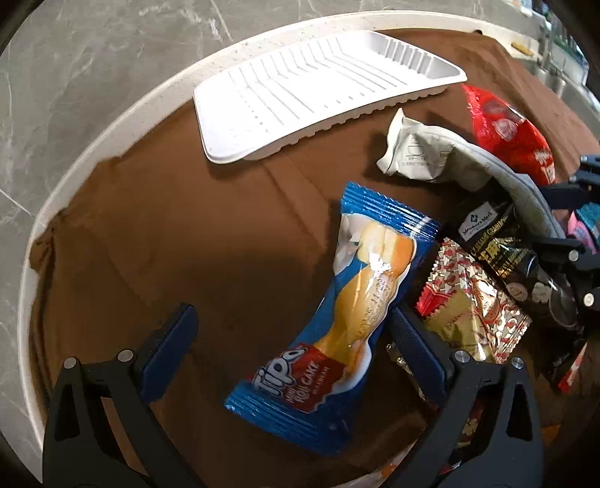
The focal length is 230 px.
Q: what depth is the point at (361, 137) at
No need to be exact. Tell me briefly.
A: Roughly 7 in.
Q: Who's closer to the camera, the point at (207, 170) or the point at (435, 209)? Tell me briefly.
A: The point at (435, 209) is the nearer one.
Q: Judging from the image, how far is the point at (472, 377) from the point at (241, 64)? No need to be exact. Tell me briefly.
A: Just about 15 in.
